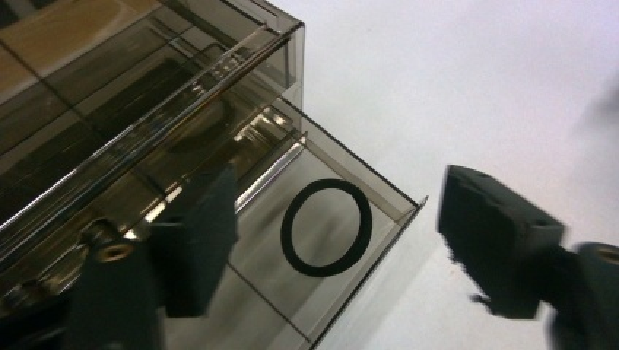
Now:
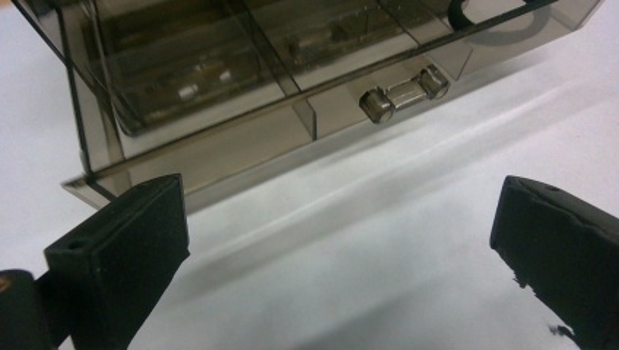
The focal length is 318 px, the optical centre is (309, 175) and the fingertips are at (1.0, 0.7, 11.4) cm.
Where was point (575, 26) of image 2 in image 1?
[405, 221]
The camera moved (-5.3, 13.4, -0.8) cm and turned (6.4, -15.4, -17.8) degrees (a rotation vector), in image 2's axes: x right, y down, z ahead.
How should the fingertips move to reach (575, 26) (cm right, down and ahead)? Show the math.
Match in image 1: (405, 221)
Lens distortion: small
Corrected for the turn = (405, 221) rotated by (-6.4, 15.4, 17.8) degrees = (484, 312)
Shift in y = 312 - 26 = 286 px
Pixels from centre = 312 - 175 = 137 px
Depth = (focal length * move down - pixels from centre * move ahead) / shift = (318 * 13.4 - 137 * (-0.8)) / 286 = (4261.2 - (-109.6)) / 286 = 4370.8 / 286 = 15.3 cm
Right of the camera = (x - centre x) * depth / focal length = (575 - 309) * 15.3 / 318 = 12.8 cm
Down from the camera = (y - centre y) * depth / focal length = (26 - 175) * 15.3 / 318 = -7.2 cm
Offset = (right, down, depth) - fingertips = (12.8, -7.2, 15.3) - (1.0, 0.7, 11.4) = (11.8, -7.9, 3.9) cm
Is that point where the fingertips would close? no
